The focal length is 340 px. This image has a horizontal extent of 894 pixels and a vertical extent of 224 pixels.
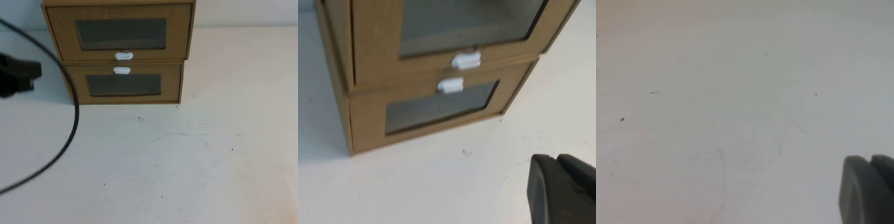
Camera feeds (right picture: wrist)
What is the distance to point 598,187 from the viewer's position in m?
0.275

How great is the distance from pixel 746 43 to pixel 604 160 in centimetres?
23.3

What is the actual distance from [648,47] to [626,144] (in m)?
0.171

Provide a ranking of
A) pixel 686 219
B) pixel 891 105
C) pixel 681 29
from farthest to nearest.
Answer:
pixel 681 29, pixel 891 105, pixel 686 219

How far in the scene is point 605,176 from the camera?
0.283 m

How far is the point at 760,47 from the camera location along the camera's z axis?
439mm

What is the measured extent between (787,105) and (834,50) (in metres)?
0.125

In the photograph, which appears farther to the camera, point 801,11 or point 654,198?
point 801,11

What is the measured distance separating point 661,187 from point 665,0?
0.360 meters

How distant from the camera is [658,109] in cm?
34.8

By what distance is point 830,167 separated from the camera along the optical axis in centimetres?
29.2

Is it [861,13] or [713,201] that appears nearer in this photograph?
[713,201]

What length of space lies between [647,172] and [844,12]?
1.229 feet

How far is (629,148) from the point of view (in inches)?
12.07

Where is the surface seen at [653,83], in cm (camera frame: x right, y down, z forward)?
(-10.1, -3.2, 38.0)

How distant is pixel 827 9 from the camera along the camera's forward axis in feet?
1.703

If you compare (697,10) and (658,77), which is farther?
(697,10)

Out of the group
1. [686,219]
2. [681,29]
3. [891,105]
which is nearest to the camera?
[686,219]

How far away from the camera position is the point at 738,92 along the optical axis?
1.213ft

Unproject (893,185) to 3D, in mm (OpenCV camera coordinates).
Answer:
(31, 15, 74)

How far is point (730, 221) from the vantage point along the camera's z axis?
0.253 m

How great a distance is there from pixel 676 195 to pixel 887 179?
0.213 meters

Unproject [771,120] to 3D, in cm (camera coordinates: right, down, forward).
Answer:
(2.6, 0.8, 33.6)
